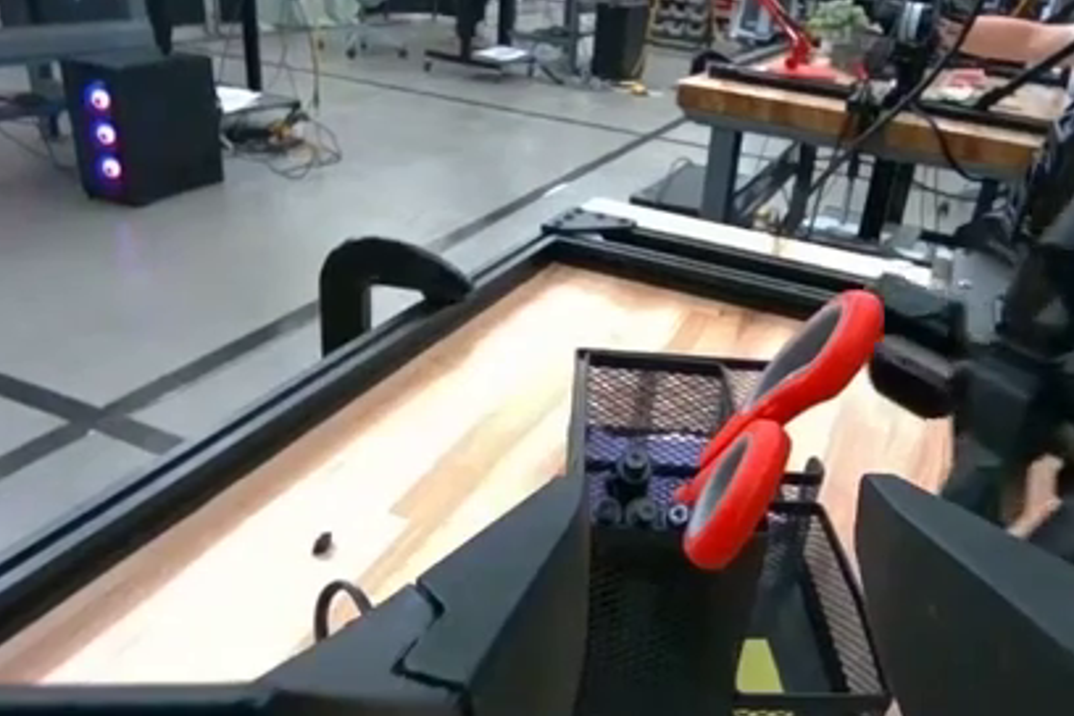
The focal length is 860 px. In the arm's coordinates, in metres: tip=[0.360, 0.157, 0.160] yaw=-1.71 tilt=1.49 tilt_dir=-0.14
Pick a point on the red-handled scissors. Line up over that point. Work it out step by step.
Red-handled scissors: at (772, 419)
Spot straight below the gripper: below the picture
Offset right in the picture ≈ 0.022 m
Offset up in the picture ≈ 0.097 m
Picture right, in the arm's axes = (cos(yaw), sin(yaw)) = (cos(-1.71), sin(-1.71)) = (-0.139, -0.990)
Picture up, in the arm's axes = (-sin(yaw), cos(yaw)) = (0.990, -0.139)
Move = offset right · picture right + offset up · picture up = 0.022 · (-0.139, -0.990) + 0.097 · (0.990, -0.139) = (0.093, -0.035) m
Target = tip + move = (0.360, 0.157) + (0.093, -0.035) = (0.453, 0.122) m
Distance to move = √(0.093² + (-0.035)²) = 0.099 m
Already lined up (within 0.02 m)? 0.099 ≥ 0.02, so no
